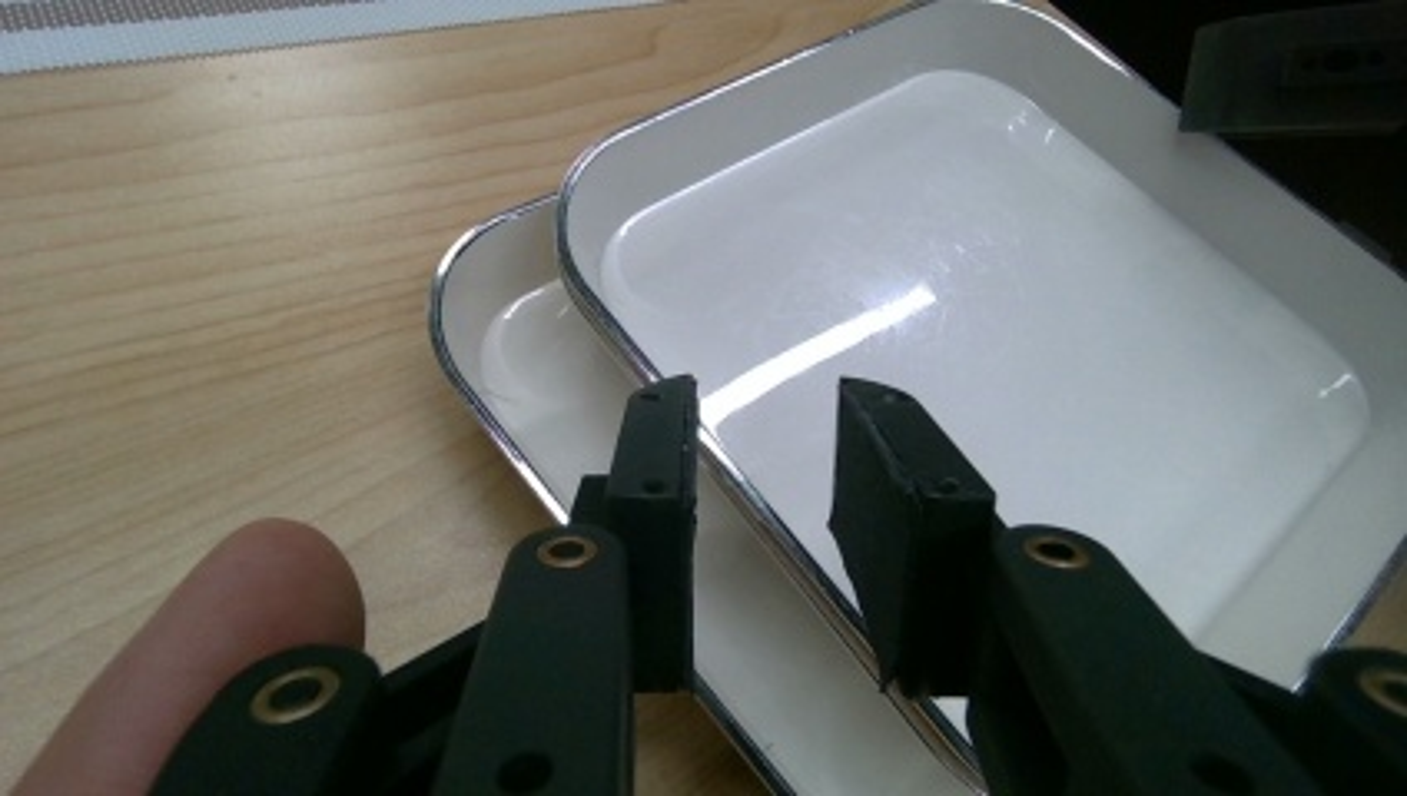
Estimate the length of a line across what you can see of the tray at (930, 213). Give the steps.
Real size ≈ 17.0 cm
Edges: (668, 109), (1342, 621)
Size in the image = √((1342 - 668)² + (621 - 109)²) = 846 px
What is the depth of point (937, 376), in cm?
16.8
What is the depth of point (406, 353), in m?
0.14
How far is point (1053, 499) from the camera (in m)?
0.16
